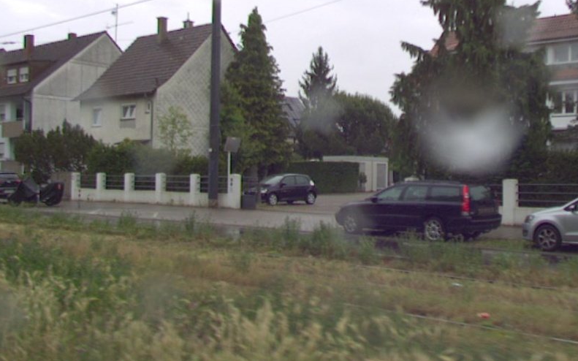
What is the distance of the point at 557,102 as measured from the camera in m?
21.9

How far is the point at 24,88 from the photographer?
55577 millimetres

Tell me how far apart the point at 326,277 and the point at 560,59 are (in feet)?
153

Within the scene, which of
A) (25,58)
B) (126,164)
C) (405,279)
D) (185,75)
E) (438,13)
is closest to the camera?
(405,279)

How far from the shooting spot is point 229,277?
1150cm

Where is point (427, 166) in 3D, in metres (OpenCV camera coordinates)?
(4.77, -0.47, 24.68)

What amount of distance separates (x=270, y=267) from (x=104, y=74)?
47296mm

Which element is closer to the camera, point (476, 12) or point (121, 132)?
point (476, 12)

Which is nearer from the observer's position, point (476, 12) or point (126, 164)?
point (476, 12)

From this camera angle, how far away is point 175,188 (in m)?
34.3

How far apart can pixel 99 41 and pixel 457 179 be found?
40.8 metres

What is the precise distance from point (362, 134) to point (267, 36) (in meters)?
25.0

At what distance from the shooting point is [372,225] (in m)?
19.1

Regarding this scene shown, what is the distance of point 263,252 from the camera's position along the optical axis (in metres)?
14.9

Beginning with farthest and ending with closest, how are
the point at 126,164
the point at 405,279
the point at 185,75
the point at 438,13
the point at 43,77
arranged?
the point at 43,77 → the point at 185,75 → the point at 126,164 → the point at 438,13 → the point at 405,279

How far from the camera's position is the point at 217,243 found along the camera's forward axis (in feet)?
54.7

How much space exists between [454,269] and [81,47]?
170ft

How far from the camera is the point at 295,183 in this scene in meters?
50.3

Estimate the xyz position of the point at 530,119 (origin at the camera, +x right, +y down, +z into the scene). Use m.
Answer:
(7.55, -1.84, 22.28)

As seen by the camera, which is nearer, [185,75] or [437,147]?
[437,147]

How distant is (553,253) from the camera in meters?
15.6

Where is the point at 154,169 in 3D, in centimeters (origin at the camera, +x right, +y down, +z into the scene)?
(-640, -55, 3556)

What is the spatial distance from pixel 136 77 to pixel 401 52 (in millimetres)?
25788
